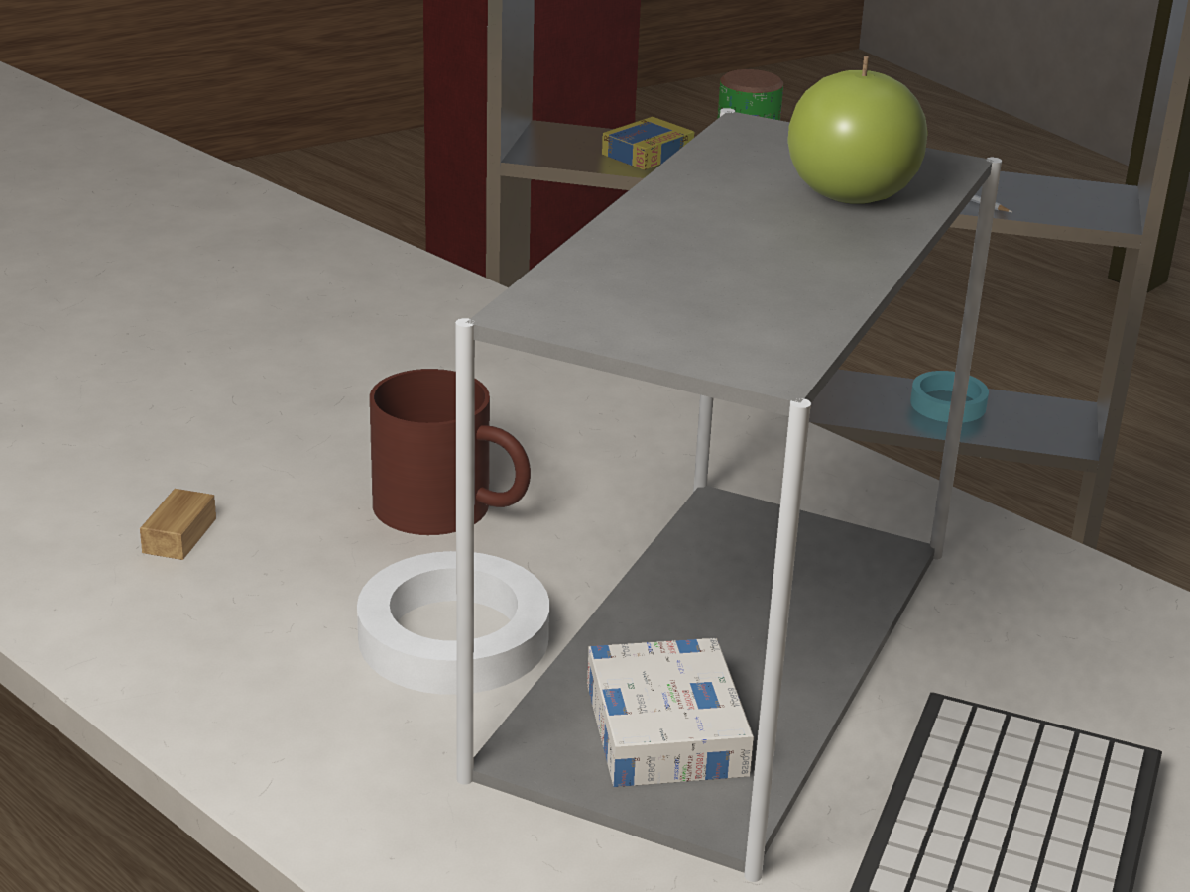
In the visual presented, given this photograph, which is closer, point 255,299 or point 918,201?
point 918,201

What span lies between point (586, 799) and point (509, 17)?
137.1cm

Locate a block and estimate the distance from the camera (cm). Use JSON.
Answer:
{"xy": [178, 523], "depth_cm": 118.4}

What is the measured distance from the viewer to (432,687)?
107.1 cm

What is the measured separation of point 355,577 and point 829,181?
397mm

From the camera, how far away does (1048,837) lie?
963mm

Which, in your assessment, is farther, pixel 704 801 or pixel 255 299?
pixel 255 299

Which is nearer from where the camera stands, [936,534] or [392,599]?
[392,599]

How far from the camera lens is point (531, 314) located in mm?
884

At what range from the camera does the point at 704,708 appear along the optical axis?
3.317 ft

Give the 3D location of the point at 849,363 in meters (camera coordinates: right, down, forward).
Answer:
(0.425, -0.138, 3.132)

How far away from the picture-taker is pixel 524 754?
3.333ft

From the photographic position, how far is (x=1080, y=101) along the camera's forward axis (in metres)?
4.06

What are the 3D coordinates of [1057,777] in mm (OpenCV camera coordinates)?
(247, 177, 1001)

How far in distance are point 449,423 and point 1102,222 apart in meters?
1.18

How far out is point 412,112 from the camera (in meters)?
4.01

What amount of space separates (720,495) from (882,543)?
11.6 cm

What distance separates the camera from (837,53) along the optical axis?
181.02 inches
